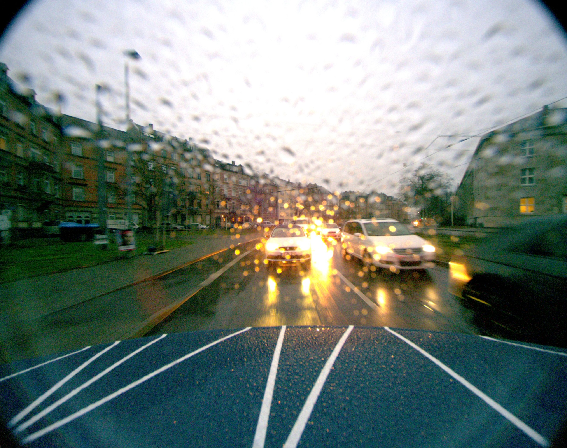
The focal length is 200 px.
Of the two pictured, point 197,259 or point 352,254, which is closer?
point 352,254

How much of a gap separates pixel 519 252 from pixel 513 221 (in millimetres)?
35048

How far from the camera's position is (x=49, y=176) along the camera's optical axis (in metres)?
25.9

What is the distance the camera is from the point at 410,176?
189ft

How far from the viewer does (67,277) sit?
5.79 meters

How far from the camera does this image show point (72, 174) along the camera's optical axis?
31783 mm

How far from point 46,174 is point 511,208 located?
194ft

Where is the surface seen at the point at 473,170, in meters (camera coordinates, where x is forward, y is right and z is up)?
(38.57, 36.50, 10.76)

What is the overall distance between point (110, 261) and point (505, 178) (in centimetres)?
4029

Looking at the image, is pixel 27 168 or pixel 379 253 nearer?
pixel 379 253

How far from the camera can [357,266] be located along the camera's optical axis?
7479mm

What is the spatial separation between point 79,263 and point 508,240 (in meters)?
12.3

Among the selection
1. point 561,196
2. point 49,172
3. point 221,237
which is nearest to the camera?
point 221,237

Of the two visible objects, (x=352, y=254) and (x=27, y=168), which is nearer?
(x=352, y=254)

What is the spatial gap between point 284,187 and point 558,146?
6176 cm

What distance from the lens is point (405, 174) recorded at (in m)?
57.4

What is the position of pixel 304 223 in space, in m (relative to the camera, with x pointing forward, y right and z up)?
(30.37, 3.00, 0.47)

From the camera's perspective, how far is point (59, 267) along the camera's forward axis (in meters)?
7.15

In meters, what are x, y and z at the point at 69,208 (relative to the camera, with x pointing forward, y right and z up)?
(31.45, -34.04, 2.73)

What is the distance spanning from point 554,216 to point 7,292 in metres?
42.1

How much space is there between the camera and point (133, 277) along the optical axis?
616 cm

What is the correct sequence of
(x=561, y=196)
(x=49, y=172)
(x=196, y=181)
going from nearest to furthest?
(x=561, y=196)
(x=49, y=172)
(x=196, y=181)

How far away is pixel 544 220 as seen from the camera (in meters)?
23.6
